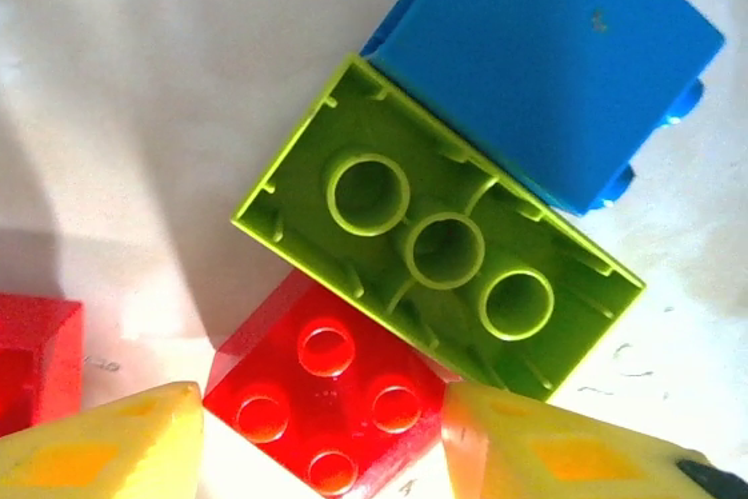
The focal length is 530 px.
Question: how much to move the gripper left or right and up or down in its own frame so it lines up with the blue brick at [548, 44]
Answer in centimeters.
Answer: The alignment correction needed for the blue brick at [548, 44] in the end effector's frame is 3.1 centimeters to the right and 6.2 centimeters up.

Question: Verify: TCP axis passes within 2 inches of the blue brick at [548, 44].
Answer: no

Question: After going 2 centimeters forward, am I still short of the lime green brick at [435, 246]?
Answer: no

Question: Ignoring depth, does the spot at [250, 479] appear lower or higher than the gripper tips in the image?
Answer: In the image, the spot at [250, 479] appears lower than the gripper tips.

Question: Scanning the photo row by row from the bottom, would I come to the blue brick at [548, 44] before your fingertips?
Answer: No.

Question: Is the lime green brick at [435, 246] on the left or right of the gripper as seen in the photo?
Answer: For the lime green brick at [435, 246], it's right.

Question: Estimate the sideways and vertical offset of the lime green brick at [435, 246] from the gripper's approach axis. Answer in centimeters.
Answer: Move the gripper 1.9 centimeters to the right and 2.8 centimeters up.

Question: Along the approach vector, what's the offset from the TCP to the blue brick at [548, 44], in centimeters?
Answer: Looks like 0.6 centimeters.

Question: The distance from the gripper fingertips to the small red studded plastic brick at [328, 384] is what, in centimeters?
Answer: Something like 0.6 centimeters.

